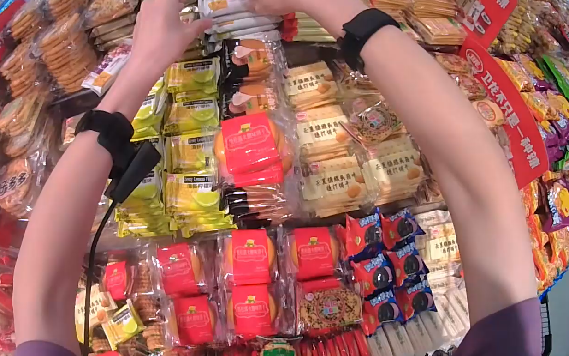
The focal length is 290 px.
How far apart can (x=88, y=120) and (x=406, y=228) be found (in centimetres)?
42.0

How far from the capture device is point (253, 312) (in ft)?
1.15

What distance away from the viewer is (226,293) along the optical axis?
14.27 inches

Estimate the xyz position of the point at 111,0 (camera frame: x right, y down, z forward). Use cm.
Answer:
(-24.7, -27.1, 30.5)

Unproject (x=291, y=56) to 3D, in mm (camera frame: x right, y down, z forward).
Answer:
(15, -196, 432)

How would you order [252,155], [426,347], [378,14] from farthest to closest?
1. [426,347]
2. [252,155]
3. [378,14]

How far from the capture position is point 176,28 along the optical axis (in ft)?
0.84

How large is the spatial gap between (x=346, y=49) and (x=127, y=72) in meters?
0.20

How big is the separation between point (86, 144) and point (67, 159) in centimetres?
2.1

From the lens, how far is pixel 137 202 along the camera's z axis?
313 millimetres

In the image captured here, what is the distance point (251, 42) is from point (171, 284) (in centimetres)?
35.7

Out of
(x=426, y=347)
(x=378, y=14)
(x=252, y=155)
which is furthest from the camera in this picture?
(x=426, y=347)

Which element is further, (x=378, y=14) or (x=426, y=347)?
(x=426, y=347)

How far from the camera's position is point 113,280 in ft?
1.25

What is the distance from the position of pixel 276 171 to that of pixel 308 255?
15.4cm

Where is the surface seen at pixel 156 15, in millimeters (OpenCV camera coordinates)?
(-129, -174, 243)

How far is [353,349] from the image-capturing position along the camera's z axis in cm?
34.8

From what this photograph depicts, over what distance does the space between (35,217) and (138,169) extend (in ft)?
0.38

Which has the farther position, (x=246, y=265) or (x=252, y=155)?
(x=246, y=265)

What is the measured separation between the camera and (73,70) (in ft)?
1.09

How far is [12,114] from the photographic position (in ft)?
0.87

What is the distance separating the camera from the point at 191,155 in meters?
0.35

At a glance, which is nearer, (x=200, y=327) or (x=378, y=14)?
(x=378, y=14)
